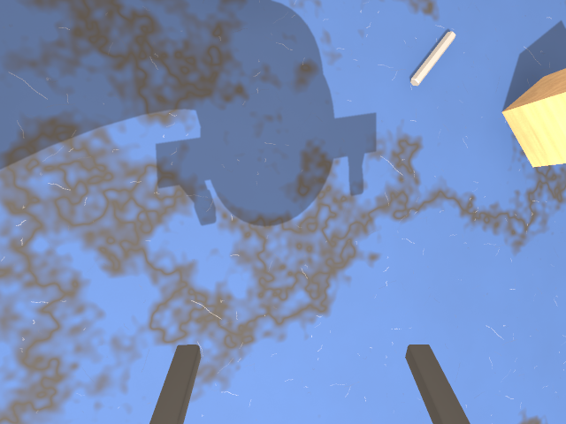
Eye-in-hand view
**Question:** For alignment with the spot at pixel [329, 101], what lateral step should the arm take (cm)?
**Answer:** right: 2.5 centimeters

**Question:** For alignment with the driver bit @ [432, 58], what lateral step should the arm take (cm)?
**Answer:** right: 10.6 centimeters

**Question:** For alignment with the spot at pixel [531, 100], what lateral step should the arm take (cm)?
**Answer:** right: 18.5 centimeters

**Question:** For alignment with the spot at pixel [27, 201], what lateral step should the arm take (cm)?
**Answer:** left: 15.5 centimeters

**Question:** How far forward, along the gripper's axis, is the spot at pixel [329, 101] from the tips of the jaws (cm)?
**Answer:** 14.2 centimeters

